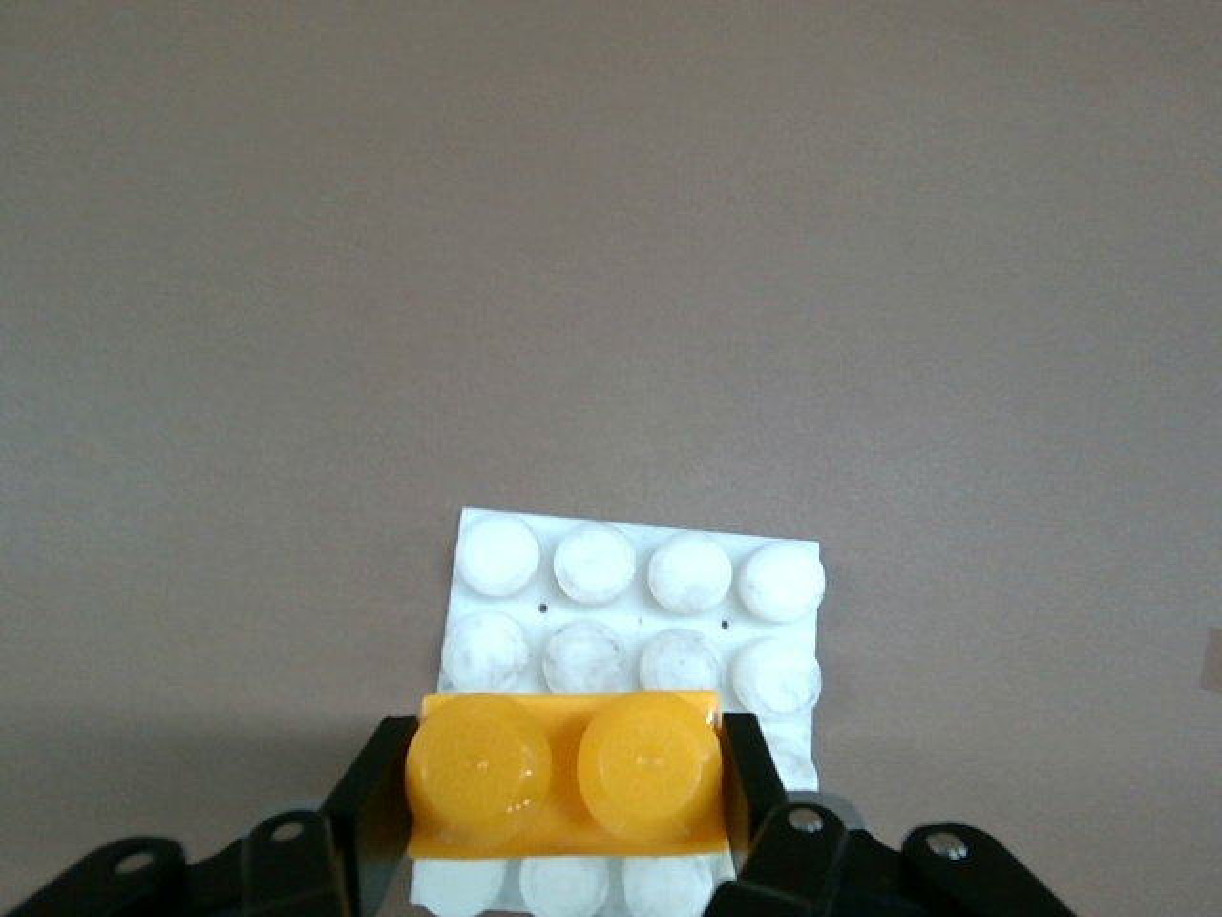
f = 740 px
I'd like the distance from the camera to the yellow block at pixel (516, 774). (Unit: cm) 13.6 centimeters.
